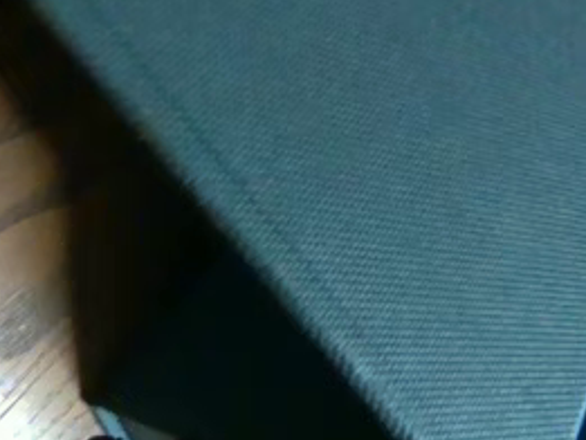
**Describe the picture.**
A blurry close-up shows a teal, fabric-like ribbed surface with a dark shadowed area beneath its edge and a brown wooden surface at the left.

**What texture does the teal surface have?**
It has a fine ribbed, woven-looking texture.

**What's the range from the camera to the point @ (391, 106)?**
Roughly 10.1 centimetres from the viewpoint.

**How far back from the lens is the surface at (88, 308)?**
About 14.1 centimetres from the camera.

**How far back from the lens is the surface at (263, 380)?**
About 13.6 centimetres from the camera.

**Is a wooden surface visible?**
Yes, at the left.

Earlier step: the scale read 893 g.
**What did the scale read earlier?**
The scale read 893 g.

